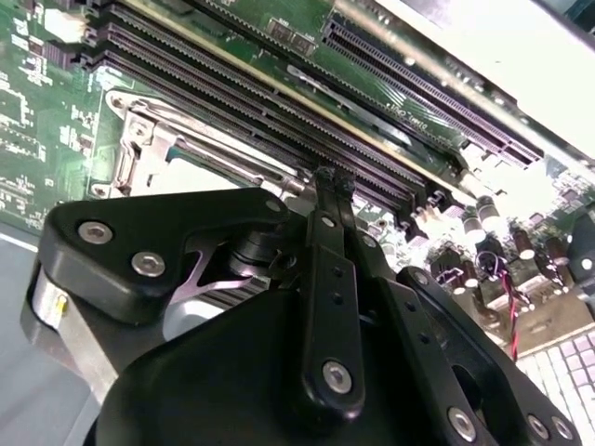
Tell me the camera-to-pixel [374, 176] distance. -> 15.2 centimetres
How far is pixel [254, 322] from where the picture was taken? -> 7.4 centimetres
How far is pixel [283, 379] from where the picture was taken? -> 6.6 centimetres
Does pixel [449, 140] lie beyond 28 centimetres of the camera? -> Nope
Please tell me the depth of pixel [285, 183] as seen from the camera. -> 16.3 centimetres
